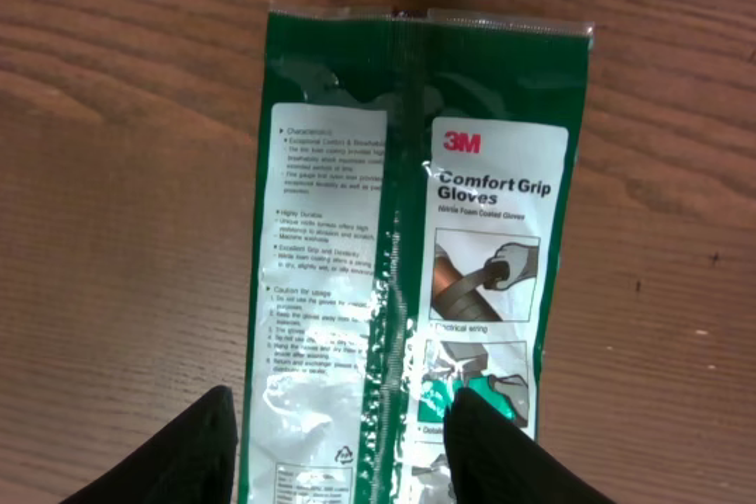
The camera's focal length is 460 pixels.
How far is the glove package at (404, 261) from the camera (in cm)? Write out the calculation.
Real size ≈ 13.4 cm
Opposite edges: (255, 249), (555, 274)
Size in pixels = √((555 - 255)² + (274 - 249)²) = 301 px
Depth = focal length × real size / size in pixels = 460 × 13.4 / 301 = 20.5 cm
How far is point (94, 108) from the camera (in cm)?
20.3
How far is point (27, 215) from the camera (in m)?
0.206
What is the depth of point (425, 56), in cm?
19.2
